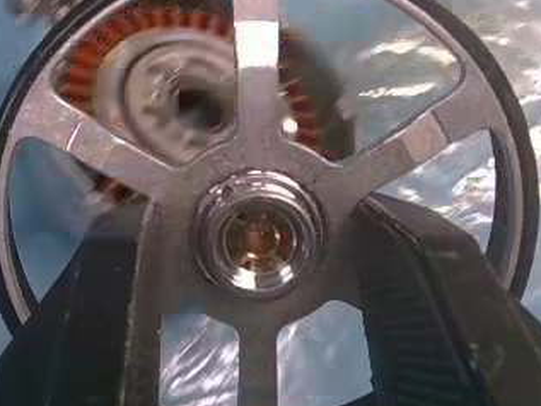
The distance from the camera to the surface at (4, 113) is nine centimetres.
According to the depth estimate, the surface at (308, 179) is ten centimetres from the camera.
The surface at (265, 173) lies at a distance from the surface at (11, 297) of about four centimetres.
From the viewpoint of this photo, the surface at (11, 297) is ten centimetres away.
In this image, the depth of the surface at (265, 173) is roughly nine centimetres.
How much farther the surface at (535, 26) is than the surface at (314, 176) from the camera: twenty-five centimetres.
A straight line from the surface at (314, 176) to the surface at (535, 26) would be thirty centimetres long.
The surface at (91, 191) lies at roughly fifteen centimetres from the camera.
